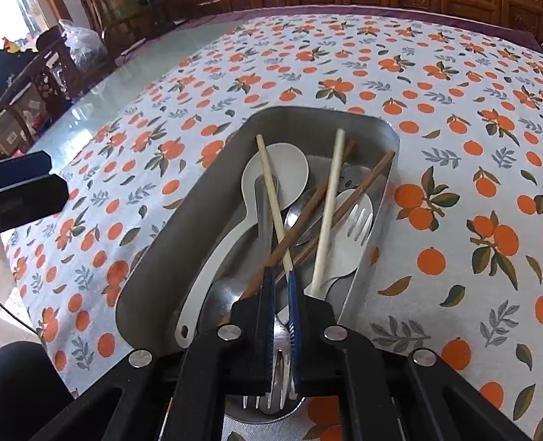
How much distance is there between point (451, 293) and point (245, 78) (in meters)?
0.394

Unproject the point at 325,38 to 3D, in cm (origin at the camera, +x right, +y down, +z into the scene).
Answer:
(9.8, -33.4, 44.2)

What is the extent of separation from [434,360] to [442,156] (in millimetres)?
219

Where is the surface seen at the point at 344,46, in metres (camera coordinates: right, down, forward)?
(0.122, -0.291, 0.404)

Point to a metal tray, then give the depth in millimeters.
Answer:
(171, 237), 181 millimeters

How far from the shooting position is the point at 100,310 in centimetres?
21.4

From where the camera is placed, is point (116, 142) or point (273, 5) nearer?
point (116, 142)

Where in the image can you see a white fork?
(352,228)

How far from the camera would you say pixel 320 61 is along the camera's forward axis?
38.1 cm

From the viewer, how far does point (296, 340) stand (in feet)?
0.264

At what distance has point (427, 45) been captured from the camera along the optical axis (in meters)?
0.364

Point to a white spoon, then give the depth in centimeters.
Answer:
[277, 172], 22.5 centimeters

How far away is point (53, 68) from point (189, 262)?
1667mm

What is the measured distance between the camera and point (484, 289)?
0.493 feet

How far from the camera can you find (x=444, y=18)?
2.364 ft

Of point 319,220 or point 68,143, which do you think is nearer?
point 319,220

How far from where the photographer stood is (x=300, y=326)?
0.279 ft

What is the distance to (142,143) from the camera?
35.6 centimetres
